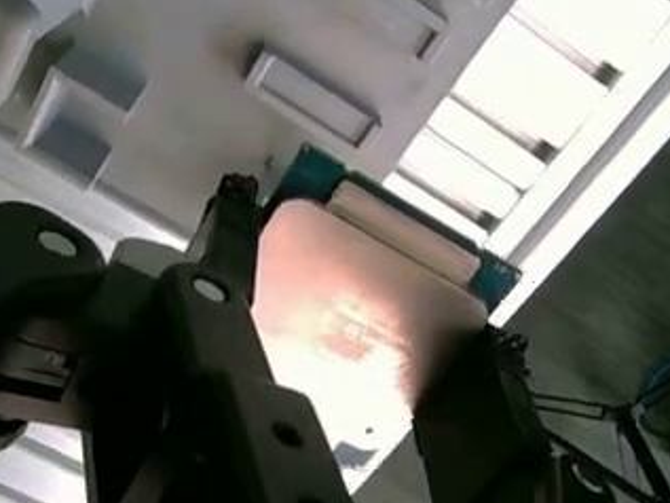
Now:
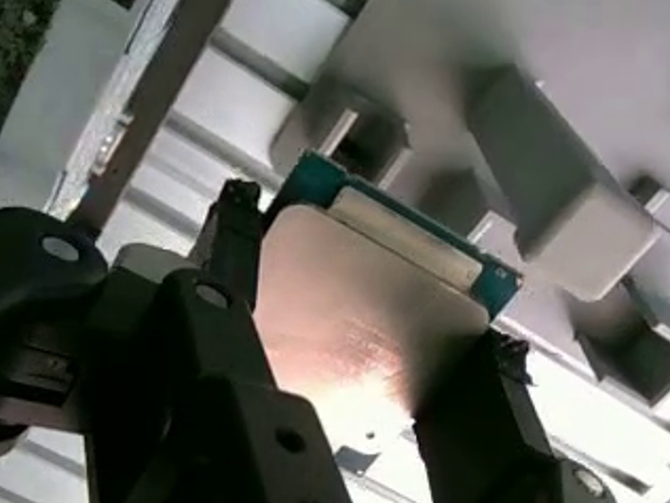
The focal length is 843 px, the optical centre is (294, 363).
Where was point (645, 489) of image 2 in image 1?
hidden
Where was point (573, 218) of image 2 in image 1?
out of view
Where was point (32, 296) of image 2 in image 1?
on the gripper
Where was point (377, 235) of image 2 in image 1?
moved
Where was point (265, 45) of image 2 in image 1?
out of view
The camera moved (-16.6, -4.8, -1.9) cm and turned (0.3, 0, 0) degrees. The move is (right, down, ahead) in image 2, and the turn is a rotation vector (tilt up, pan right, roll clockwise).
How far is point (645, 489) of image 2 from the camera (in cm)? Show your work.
In image 1: hidden, so can't triangulate
Depth by eye: about 46.8 cm
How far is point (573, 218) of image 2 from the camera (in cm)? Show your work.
In image 1: out of view, so can't triangulate
Depth by eye: about 22.4 cm
